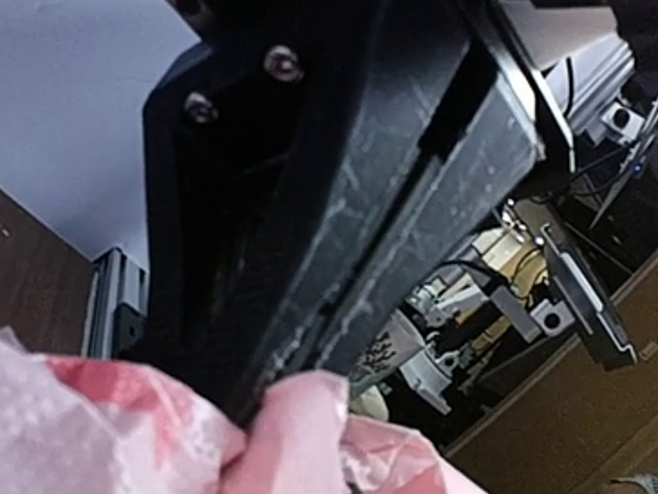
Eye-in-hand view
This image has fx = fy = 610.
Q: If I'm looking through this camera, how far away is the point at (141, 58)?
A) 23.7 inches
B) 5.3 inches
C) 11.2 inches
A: A) 23.7 inches
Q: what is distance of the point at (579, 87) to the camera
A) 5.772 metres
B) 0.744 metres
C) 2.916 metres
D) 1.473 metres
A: B) 0.744 metres
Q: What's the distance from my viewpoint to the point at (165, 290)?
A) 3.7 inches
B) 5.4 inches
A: A) 3.7 inches
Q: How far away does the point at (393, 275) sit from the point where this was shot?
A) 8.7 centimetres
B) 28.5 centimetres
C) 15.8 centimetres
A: A) 8.7 centimetres
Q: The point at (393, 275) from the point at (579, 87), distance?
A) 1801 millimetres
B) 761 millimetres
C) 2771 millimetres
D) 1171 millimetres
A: B) 761 millimetres
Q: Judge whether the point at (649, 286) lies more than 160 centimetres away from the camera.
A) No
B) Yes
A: B) Yes
